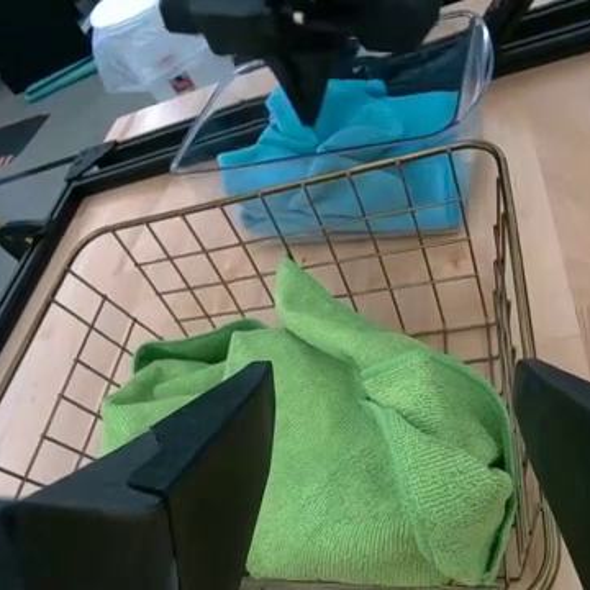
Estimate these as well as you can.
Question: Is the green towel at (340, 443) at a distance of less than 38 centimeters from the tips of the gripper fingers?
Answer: yep

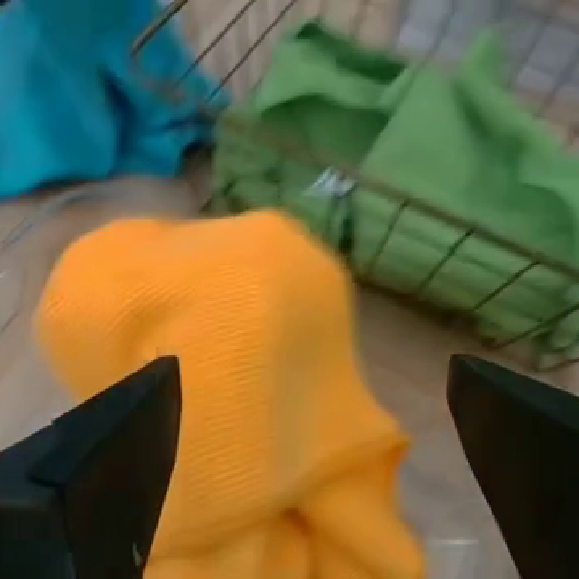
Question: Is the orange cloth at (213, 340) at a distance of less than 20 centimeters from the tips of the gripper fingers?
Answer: yep

